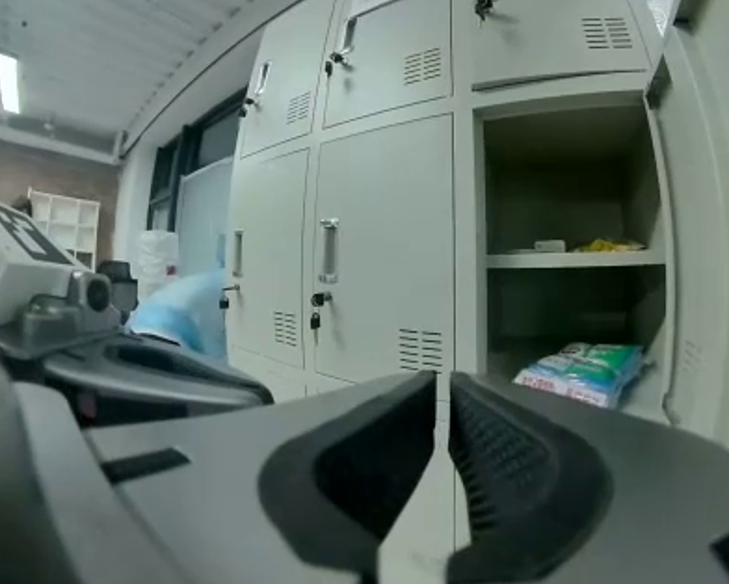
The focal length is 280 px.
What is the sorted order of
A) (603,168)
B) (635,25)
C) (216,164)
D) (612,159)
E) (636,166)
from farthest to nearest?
1. (216,164)
2. (603,168)
3. (612,159)
4. (636,166)
5. (635,25)

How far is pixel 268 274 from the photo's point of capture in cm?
60.2

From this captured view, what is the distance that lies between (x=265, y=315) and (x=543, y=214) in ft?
2.328

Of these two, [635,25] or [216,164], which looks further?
[216,164]

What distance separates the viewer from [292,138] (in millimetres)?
543

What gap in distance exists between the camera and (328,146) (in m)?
0.483

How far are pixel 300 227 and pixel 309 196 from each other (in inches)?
2.43

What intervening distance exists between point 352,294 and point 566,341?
560 millimetres

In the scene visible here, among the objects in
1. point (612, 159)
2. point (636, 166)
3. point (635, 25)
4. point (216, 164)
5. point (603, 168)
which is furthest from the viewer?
point (216, 164)

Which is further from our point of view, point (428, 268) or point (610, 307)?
point (610, 307)

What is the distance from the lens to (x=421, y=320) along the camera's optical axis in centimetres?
39.9

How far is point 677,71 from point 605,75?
136 mm

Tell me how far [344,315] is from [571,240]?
57.2 centimetres

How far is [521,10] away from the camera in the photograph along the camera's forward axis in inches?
9.57

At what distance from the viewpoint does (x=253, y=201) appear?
2.063 feet

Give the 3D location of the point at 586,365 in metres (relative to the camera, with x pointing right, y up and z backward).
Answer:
(0.305, -0.121, -0.323)

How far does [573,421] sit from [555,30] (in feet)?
1.556

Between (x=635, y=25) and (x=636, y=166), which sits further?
(x=636, y=166)

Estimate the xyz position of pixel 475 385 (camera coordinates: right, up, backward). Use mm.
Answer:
(39, -36, -98)

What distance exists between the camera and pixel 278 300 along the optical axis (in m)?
0.588

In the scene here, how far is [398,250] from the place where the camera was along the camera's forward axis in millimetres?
410

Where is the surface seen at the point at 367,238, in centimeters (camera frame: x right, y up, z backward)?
(0.3, 8.3, -44.3)

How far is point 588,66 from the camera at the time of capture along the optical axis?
0.211m
